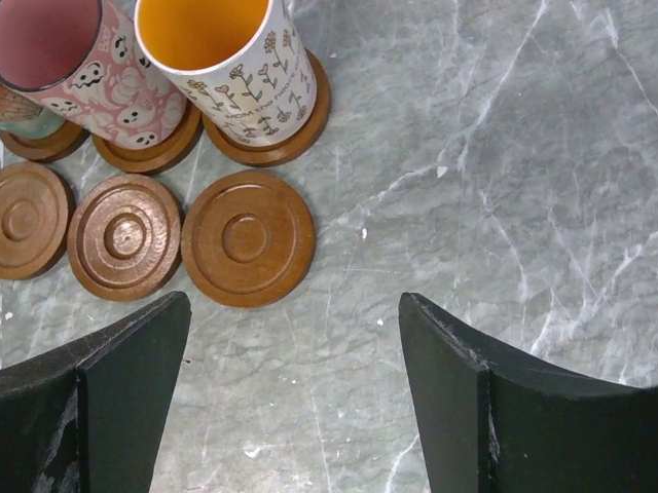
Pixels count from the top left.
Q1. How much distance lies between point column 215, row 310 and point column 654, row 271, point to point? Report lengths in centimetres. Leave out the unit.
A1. 31.6

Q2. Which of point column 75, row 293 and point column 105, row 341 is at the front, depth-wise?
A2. point column 105, row 341

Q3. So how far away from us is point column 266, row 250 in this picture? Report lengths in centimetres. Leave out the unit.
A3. 34.8

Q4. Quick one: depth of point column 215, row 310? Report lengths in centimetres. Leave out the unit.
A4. 35.6

